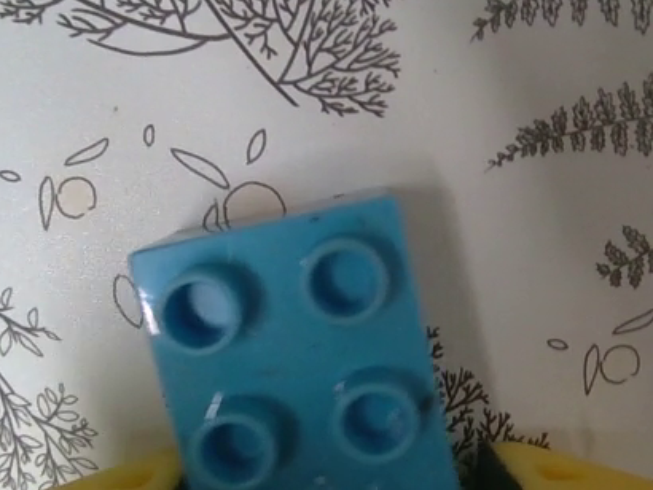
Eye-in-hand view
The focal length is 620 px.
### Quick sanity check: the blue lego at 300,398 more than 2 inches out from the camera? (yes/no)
Yes

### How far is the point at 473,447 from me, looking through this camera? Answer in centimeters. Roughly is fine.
9

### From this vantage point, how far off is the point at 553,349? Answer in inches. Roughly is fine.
4

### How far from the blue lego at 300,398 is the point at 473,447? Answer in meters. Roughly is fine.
0.03

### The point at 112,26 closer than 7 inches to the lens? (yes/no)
Yes

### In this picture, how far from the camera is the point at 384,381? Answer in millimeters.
74

